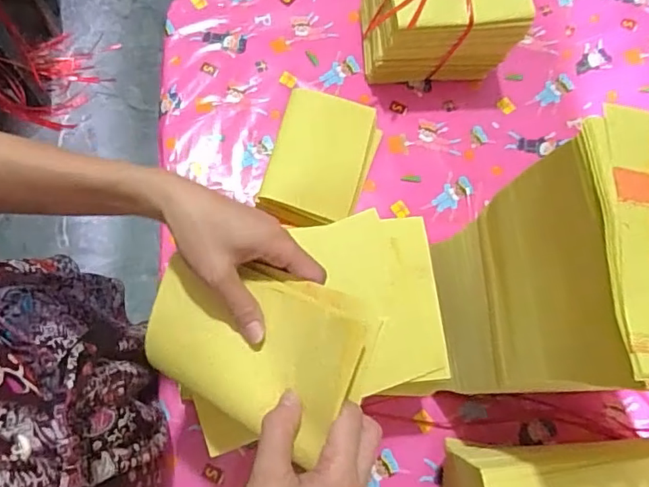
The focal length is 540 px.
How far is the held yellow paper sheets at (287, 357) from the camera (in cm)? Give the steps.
Opposite edges: (147, 326), (349, 394)
Actual size ≈ 15.5 cm
Size in pixels = √((349 − 147)² + (394 − 326)²) = 213 px
Depth = focal length × actual size / size in pixels = 540 × 15.5 / 213 = 39.3 cm
